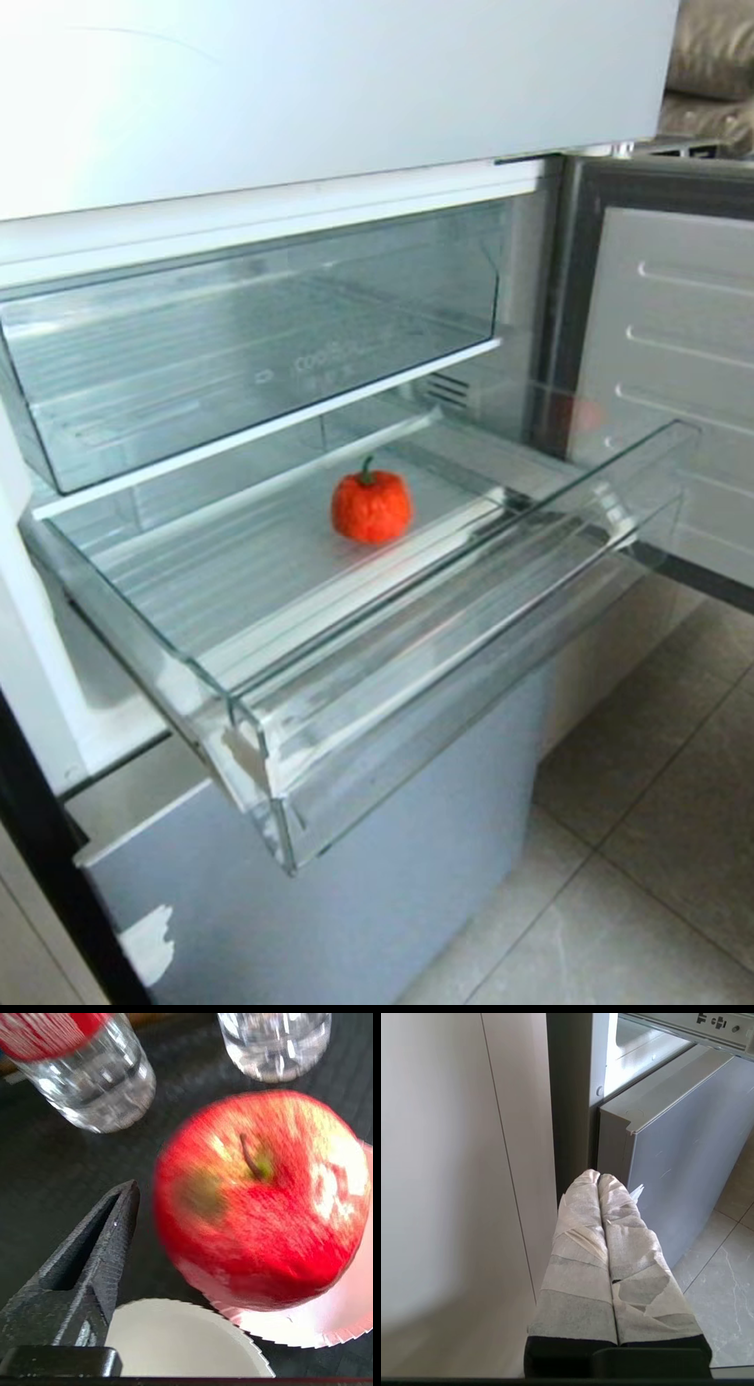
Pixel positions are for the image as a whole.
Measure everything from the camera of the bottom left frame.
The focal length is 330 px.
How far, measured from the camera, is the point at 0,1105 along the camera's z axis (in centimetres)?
26.6

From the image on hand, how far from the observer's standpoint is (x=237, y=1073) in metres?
0.220

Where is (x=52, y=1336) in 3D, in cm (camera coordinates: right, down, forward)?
(-2.5, 2.6, 6.7)

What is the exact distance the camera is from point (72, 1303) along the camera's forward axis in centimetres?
7.4

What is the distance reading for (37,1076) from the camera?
0.630 ft

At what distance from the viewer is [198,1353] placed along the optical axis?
0.138m

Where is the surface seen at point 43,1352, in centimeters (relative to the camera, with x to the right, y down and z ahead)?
(-2.4, 2.7, 6.1)

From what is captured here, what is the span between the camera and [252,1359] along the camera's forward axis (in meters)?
0.129

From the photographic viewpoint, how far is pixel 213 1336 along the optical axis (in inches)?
5.35

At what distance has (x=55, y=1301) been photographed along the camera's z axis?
74mm

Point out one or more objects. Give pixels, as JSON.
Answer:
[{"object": "small white paper plate", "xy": [366, 1309]}, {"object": "apple", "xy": [263, 1200]}]
